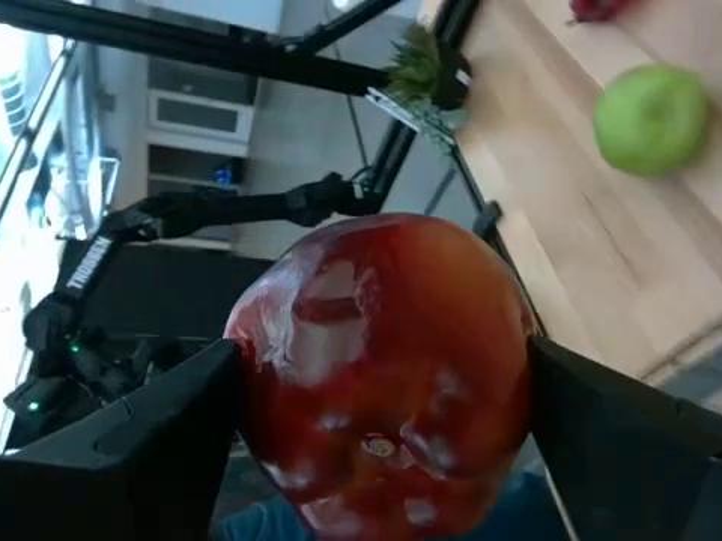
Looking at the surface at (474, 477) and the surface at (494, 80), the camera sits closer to the surface at (474, 477).
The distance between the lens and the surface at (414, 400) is 8.5 cm.
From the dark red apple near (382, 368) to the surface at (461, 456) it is 2.1 cm.
